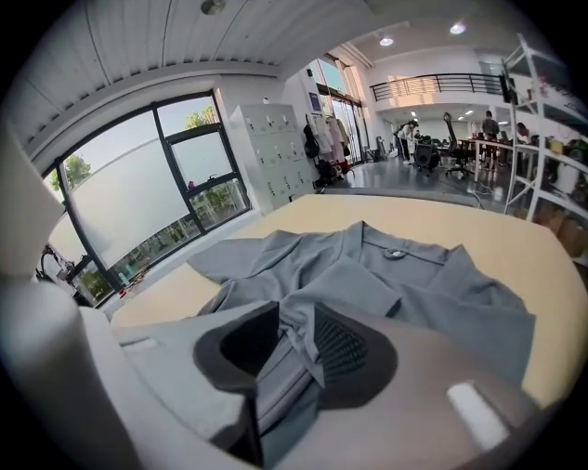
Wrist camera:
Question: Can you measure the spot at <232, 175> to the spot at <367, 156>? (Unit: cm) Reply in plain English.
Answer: The spot at <367, 156> lies at a distance from the spot at <232, 175> of about 520cm.

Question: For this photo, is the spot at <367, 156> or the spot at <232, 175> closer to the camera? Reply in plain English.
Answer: In the comparison between the spot at <367, 156> and the spot at <232, 175>, the closer to the camera is the spot at <232, 175>.

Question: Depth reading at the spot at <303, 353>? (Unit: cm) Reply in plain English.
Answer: Along the camera's viewing axis, the spot at <303, 353> is 12cm out.

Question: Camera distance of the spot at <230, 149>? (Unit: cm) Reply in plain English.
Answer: In camera coordinates, the spot at <230, 149> has a depth of 194cm.

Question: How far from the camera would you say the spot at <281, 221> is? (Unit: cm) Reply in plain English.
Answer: By my estimate, the spot at <281, 221> is 49cm from the camera.

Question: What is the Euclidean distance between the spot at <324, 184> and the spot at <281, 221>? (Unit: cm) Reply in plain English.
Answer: The segment joining the spot at <324, 184> and the spot at <281, 221> has a length of 272cm.

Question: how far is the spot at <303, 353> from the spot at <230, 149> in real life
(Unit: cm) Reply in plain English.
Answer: Going straight from the spot at <230, 149> to the spot at <303, 353> covers 258cm.

